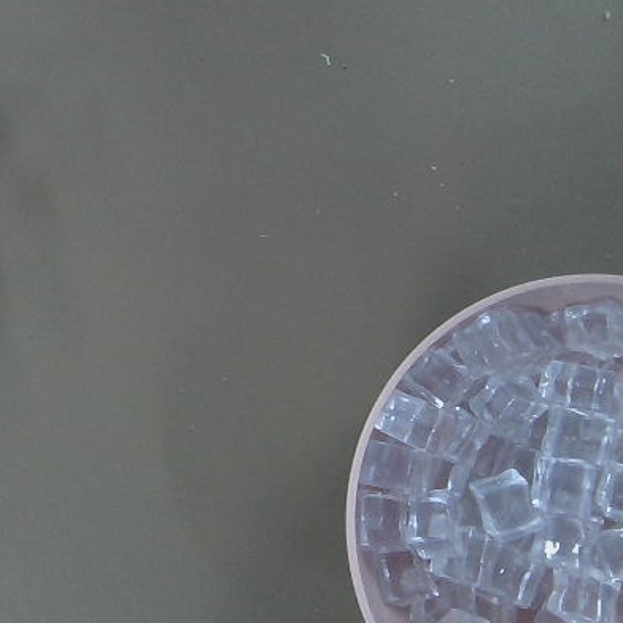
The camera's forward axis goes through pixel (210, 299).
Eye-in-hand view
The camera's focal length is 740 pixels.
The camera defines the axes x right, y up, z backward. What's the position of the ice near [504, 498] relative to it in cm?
(12.9, -8.7, -32.3)
